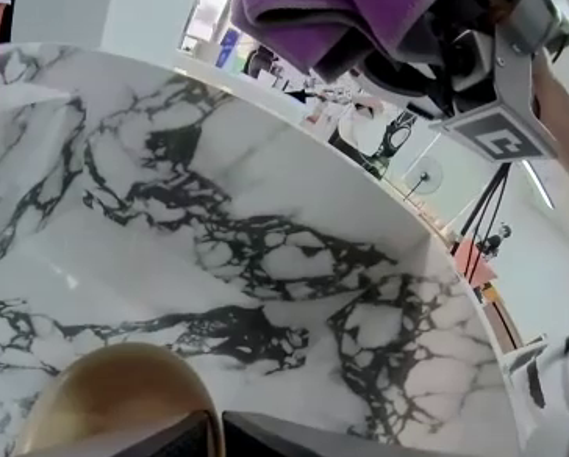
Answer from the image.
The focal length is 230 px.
The camera sees the sink at (232, 249) at a depth of 0.221 m.
The real-world distance between the sink at (232, 249) and pixel (311, 285) is approximately 0.083 m.
Seen from the camera, pixel (128, 320) lies at a depth of 0.151 m.
Relative to the camera, pixel (371, 262) sits at a depth of 0.207 m.
A straight line from pixel (127, 398) to pixel (128, 320) would be 0.078 m long.
The z-distance from the camera to pixel (127, 398) is 0.088 m.
Between pixel (311, 285) and pixel (363, 331), the one that comes first in depth is pixel (363, 331).
